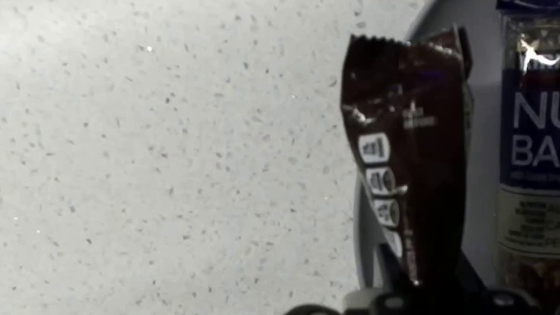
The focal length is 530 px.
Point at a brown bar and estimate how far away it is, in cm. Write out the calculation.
Pixel: (408, 132)
Endpoints: (399, 259), (405, 43)
Span in pixels = √((405 − 399)² + (259 − 43)²) = 216 px
Real span ≈ 5.4 cm
Depth = focal length × real span ÷ span in pixels = 530 × 5.4 ÷ 216 = 13.2 cm
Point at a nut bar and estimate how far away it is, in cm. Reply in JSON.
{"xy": [555, 132], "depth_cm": 17.4}
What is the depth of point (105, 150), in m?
0.241
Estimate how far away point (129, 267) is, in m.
0.255
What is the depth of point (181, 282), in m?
0.250
